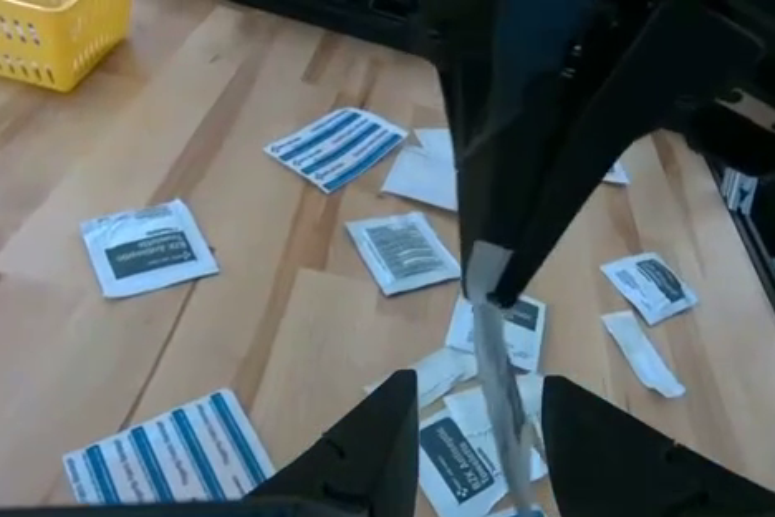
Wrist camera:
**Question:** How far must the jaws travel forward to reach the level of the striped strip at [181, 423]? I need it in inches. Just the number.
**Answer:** 3.5

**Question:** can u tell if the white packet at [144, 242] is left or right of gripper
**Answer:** left

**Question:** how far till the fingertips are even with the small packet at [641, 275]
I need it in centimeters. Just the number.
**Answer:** 24.2

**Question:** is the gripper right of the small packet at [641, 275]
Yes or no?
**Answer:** no

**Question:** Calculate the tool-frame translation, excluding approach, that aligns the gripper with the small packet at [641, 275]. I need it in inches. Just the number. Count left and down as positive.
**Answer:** -4.8, +1.9

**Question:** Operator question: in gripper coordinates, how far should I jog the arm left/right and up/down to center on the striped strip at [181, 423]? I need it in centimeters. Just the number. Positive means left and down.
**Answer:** +11.5, +6.4

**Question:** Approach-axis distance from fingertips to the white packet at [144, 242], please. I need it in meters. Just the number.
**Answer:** 0.163

